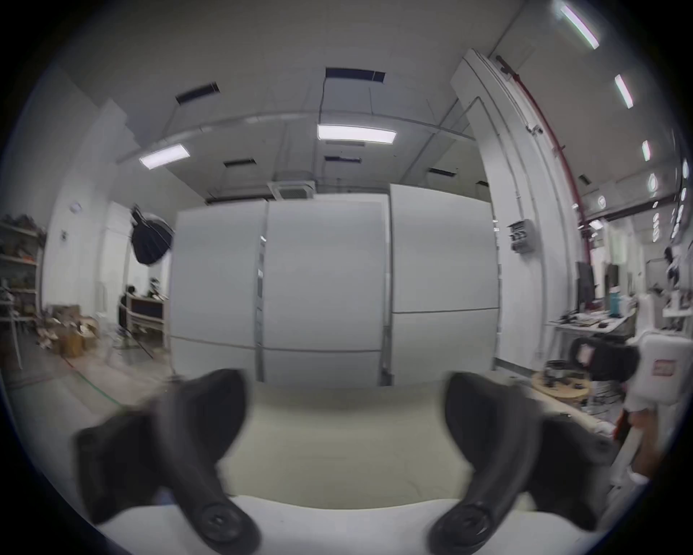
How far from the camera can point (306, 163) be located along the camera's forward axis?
6511 mm

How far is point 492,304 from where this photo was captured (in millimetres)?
1670

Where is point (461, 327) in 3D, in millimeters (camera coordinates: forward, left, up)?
(1617, -1017, -441)

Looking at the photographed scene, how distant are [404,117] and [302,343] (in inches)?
221.93

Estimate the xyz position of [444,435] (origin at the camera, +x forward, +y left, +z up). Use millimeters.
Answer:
(609, -393, -637)

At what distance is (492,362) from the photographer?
1.634 m

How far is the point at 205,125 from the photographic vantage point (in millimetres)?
2781

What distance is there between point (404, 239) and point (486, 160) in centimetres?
247.3

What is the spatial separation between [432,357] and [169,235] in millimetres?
3883

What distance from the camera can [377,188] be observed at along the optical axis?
26.550ft

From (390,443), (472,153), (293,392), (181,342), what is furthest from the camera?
(472,153)

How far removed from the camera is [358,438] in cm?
64.7

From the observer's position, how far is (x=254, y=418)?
711mm

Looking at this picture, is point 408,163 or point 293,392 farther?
point 408,163

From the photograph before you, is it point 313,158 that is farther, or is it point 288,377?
point 313,158

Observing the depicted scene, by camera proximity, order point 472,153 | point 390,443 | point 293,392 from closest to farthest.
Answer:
point 390,443, point 293,392, point 472,153

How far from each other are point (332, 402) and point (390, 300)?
0.911 metres

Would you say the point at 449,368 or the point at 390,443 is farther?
the point at 449,368

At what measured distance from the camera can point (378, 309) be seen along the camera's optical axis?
1.575m

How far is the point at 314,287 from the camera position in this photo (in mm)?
1552

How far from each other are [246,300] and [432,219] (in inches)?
67.40

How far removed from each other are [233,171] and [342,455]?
8707 mm

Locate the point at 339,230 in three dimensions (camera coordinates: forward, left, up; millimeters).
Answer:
(1604, 56, 383)
